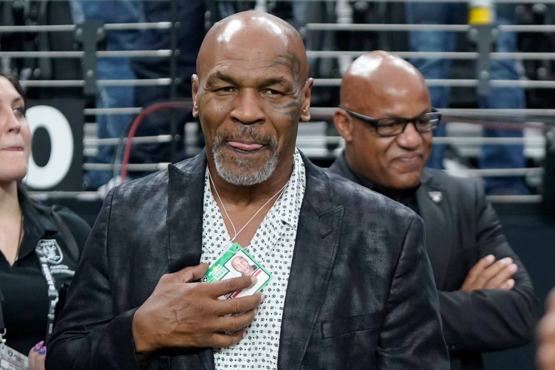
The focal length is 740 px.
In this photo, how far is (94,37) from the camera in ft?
16.7

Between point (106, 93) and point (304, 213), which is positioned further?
point (106, 93)

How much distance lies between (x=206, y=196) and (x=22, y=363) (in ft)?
3.95

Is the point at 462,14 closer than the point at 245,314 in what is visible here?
No

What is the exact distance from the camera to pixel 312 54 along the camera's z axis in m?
5.34

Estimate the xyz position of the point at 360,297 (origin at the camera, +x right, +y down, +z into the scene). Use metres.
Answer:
(0.25, 0.33, 2.20)

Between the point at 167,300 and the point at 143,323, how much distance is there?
10 centimetres

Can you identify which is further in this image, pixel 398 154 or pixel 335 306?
pixel 398 154

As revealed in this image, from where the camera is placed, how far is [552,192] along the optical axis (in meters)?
4.71

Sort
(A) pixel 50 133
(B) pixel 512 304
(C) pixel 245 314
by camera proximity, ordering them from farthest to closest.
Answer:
(A) pixel 50 133 → (B) pixel 512 304 → (C) pixel 245 314

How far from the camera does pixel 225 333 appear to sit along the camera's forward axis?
218 centimetres

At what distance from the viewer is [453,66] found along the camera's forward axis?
222 inches

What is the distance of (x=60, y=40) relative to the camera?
5.47 m

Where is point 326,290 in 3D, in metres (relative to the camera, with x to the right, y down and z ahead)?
(0.15, 0.31, 2.19)

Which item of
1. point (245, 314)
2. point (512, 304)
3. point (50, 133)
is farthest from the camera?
point (50, 133)

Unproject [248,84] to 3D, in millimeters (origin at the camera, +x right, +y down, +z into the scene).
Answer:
(-90, -308, 2271)

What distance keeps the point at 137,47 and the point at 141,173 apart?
907mm

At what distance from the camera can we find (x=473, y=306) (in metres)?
3.07

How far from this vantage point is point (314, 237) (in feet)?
7.45

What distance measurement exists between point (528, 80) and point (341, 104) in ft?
9.16

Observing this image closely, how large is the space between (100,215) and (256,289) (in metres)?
0.58

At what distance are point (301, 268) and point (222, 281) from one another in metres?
0.27

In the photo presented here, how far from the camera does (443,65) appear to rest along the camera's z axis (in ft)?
17.6
